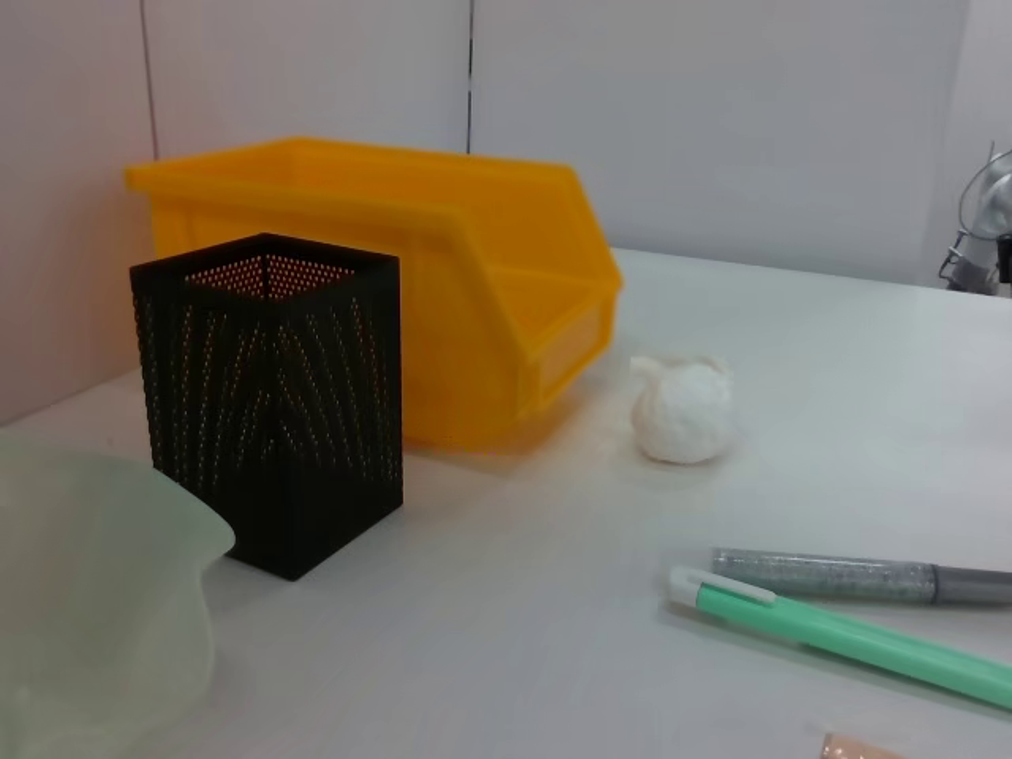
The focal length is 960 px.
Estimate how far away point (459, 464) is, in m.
0.455
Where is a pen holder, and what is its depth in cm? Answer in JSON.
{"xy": [269, 332], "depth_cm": 32.3}
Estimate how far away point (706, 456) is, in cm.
45.9
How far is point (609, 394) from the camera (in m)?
0.544
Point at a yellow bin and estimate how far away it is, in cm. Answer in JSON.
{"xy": [514, 280], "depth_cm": 54.1}
